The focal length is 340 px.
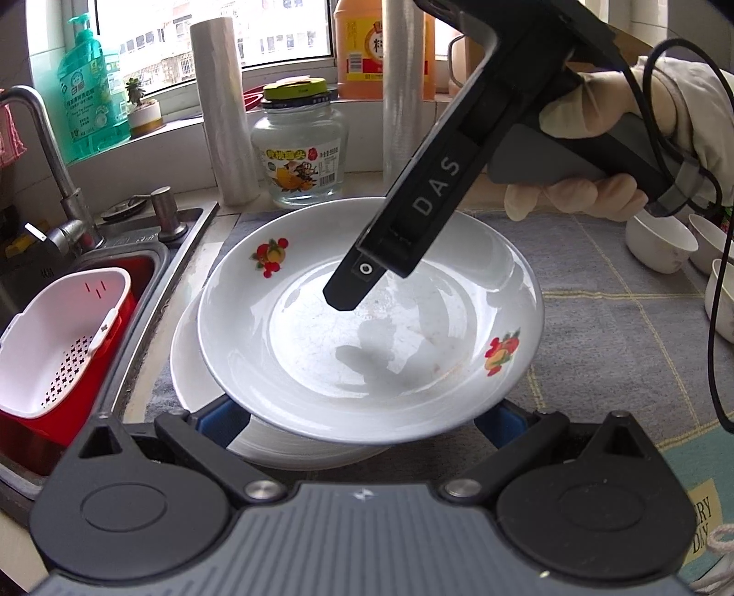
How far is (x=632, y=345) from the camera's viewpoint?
0.23 m

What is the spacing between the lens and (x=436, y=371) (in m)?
0.16

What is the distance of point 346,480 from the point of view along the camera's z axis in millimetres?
171

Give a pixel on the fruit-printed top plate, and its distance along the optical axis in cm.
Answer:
(367,367), 16.3 cm

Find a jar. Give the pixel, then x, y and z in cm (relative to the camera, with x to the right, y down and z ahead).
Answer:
(298,156), at (-7.2, -16.7, 34.5)

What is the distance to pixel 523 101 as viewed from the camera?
96 millimetres

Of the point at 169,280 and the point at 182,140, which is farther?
the point at 182,140

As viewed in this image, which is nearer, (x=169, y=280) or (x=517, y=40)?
(x=517, y=40)

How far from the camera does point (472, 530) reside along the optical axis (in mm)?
47

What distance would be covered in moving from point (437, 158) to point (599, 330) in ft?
0.79

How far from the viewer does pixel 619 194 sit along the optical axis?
12.8cm

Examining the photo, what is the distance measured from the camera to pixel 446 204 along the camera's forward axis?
0.10 meters

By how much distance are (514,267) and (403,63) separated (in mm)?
293

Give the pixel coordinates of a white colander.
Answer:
(60, 330)

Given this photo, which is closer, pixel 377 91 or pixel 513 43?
pixel 513 43

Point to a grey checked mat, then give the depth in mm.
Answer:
[620, 330], 242 mm

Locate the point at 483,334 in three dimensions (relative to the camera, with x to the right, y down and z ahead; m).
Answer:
(0.058, 0.013, 0.159)

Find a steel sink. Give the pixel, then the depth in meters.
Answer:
(138, 349), 0.238 meters

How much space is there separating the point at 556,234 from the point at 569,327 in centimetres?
15.3

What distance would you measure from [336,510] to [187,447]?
0.04 metres

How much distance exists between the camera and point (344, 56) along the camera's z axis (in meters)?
0.37

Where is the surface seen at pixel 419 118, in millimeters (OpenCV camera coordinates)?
(67, -228, 361)
